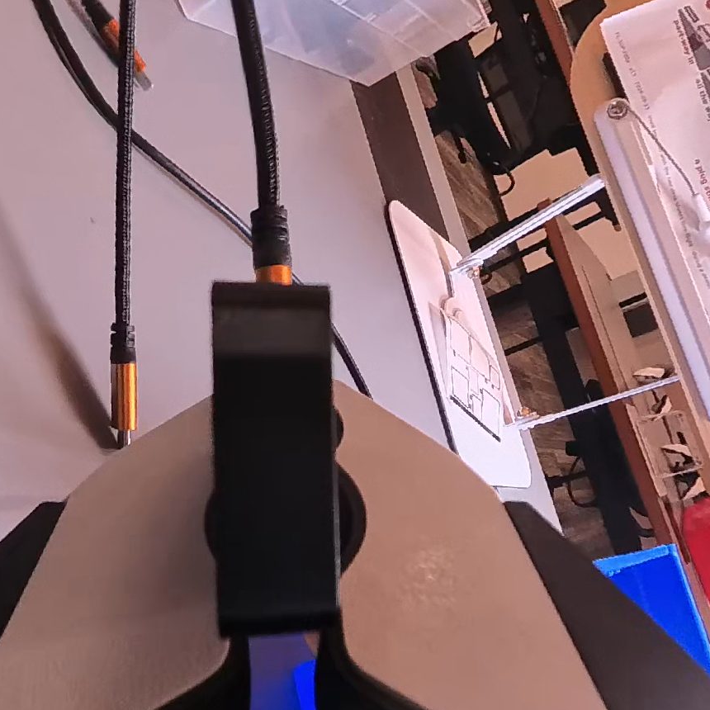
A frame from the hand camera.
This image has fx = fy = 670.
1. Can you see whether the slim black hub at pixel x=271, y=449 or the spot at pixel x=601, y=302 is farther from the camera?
The spot at pixel x=601, y=302
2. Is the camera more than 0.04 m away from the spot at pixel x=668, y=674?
Yes
